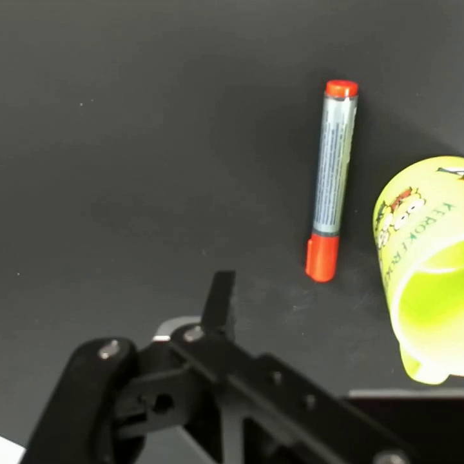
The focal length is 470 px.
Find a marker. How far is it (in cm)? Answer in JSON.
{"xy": [341, 89], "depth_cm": 25.5}
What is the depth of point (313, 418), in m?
0.081
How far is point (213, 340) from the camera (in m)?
0.113
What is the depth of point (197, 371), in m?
0.103
